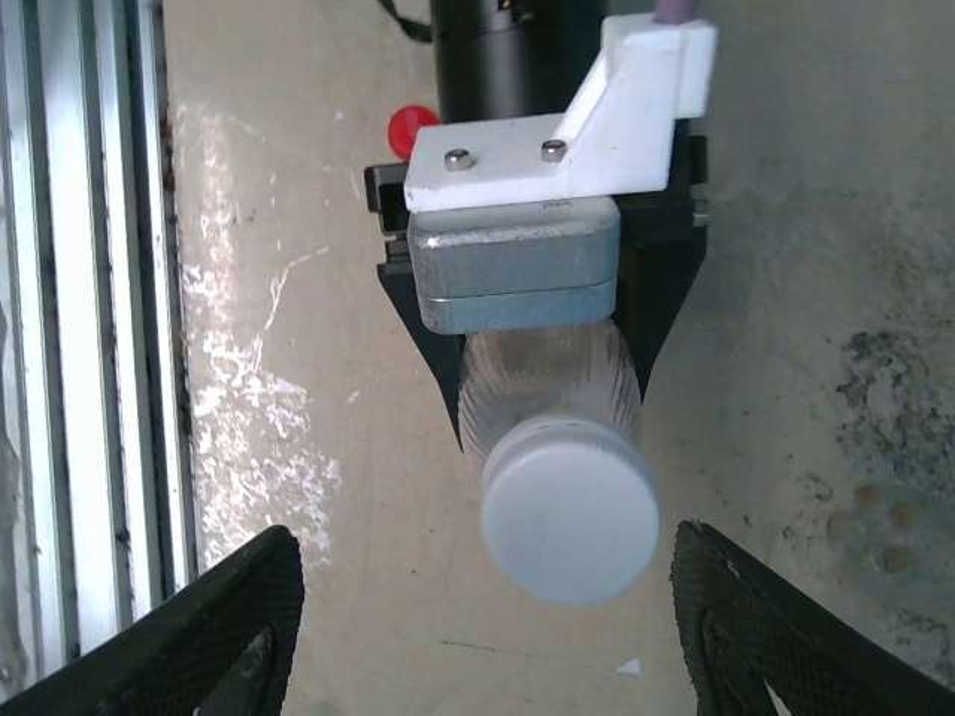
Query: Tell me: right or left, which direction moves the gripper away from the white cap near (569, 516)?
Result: Left
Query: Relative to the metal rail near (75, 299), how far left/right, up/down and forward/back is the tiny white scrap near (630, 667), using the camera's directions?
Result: Right: 0.307m, down: 0.210m, forward: 0.016m
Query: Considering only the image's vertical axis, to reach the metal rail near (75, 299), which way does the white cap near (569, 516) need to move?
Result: Up
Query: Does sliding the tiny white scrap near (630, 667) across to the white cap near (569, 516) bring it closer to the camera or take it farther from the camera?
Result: Closer
